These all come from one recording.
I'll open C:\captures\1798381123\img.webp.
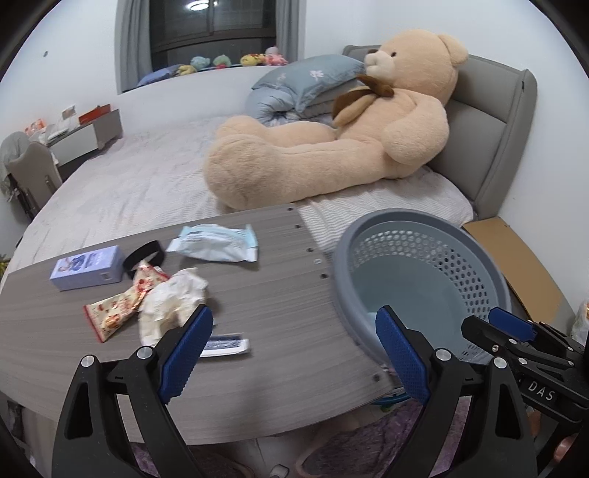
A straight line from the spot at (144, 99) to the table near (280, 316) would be 73.5 in long.
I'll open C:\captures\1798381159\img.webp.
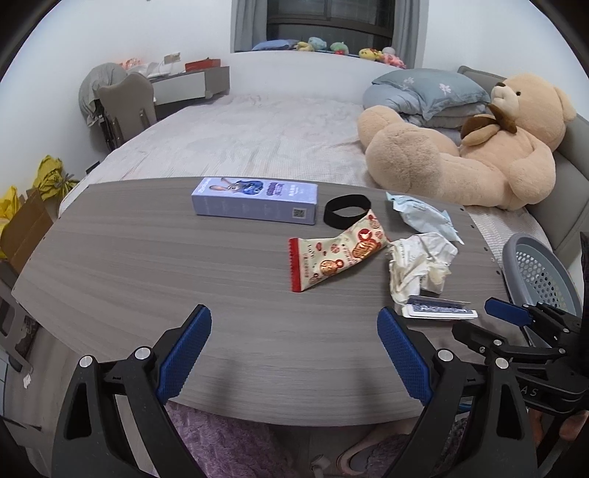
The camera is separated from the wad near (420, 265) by 7.3 in.
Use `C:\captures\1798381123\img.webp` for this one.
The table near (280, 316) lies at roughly 8.9 in from the camera.
